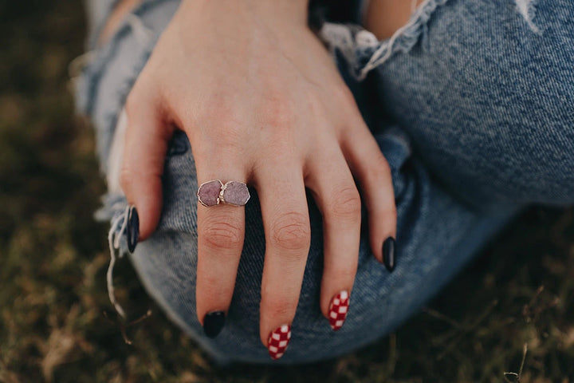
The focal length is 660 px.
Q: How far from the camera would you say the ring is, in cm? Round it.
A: 27 cm
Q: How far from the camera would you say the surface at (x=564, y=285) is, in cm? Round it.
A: 38 cm
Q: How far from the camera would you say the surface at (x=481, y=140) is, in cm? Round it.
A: 30 cm
